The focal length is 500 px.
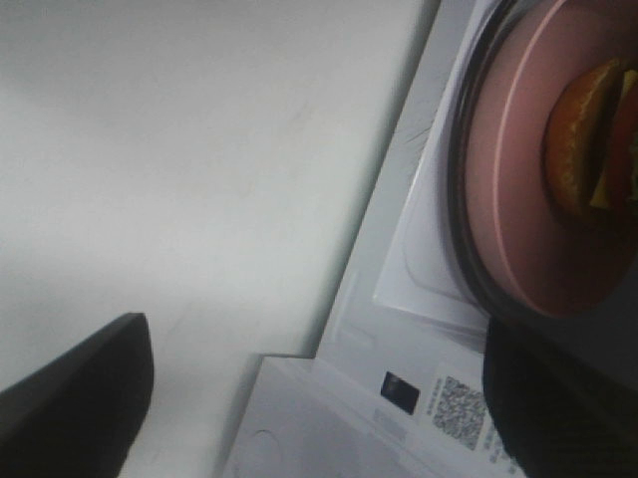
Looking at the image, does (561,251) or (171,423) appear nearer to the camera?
(171,423)

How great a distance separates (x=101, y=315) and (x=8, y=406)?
6.30 inches

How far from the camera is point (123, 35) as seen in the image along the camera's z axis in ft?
0.70

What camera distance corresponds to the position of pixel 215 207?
0.823 feet

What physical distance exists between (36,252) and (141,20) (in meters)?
0.11

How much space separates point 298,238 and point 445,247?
3.30 inches

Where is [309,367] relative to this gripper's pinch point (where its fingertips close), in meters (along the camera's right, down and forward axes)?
(-0.005, 0.041, 0.123)

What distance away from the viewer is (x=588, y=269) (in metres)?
0.34

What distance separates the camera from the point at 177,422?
0.26 m

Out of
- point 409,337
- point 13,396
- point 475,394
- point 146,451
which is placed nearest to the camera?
point 13,396

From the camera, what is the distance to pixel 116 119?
0.711 ft

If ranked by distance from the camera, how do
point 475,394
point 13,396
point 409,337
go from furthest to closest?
point 409,337 → point 475,394 → point 13,396

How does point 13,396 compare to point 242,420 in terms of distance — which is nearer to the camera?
point 13,396

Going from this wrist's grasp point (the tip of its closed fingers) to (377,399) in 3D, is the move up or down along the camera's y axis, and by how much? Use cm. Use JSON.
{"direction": "down", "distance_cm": 4.3}

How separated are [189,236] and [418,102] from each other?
0.14 meters

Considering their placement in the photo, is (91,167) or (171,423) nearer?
(91,167)

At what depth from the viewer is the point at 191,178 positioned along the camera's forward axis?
241mm

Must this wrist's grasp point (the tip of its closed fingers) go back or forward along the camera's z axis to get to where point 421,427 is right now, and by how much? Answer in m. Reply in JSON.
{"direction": "forward", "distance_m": 0.067}

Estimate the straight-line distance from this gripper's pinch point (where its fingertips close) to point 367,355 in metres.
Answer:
0.10

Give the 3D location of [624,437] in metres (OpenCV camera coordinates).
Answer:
(0.044, 0.031, 0.072)

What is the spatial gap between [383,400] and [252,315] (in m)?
0.10

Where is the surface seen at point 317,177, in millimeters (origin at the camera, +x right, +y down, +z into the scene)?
(-1, -24, 284)

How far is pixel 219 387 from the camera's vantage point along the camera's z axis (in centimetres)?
27.0

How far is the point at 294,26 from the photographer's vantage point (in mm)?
259

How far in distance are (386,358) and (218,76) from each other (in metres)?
0.15

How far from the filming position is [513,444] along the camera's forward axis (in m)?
0.11

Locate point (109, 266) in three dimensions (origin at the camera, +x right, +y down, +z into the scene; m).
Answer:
(-0.094, 0.021, 0.225)
